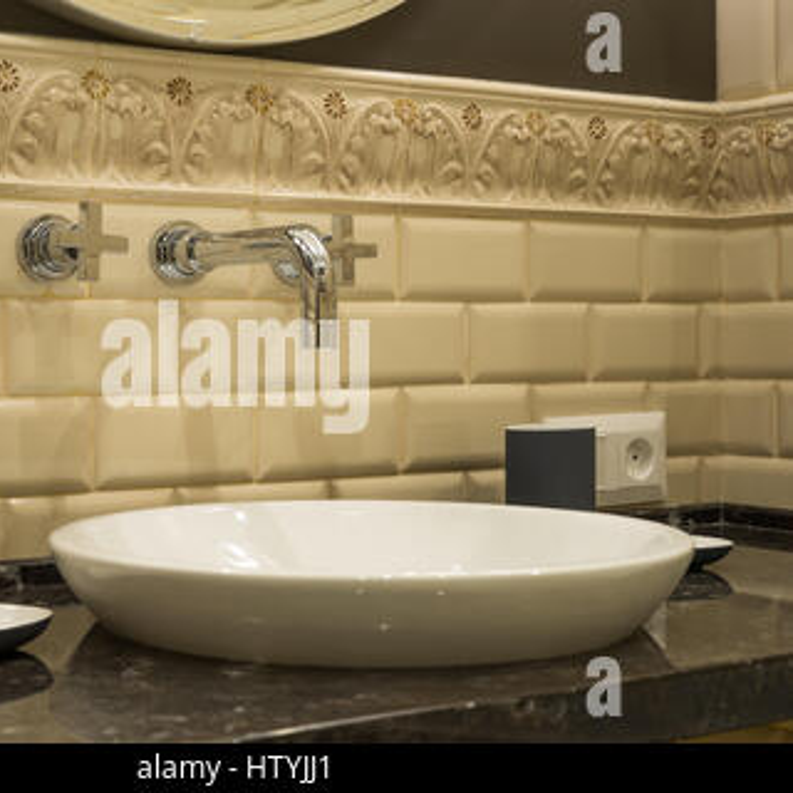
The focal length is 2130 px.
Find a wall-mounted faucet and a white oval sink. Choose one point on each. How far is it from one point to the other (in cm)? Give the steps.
Wall-mounted faucet: at (278, 254), depth ~ 171.9 cm
White oval sink: at (372, 581), depth ~ 139.6 cm
Gap in the image plane ~ 24.2 cm
Depth gap = 171.9 - 139.6 = 32.3 cm
Distance = sqrt(gap in the image plane**2 + depth gap**2) = sqrt(24.2**2 + 32.3**2) = 40.4 cm
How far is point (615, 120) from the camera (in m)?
2.132
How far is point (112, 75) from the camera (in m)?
1.842
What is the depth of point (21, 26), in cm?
180.7
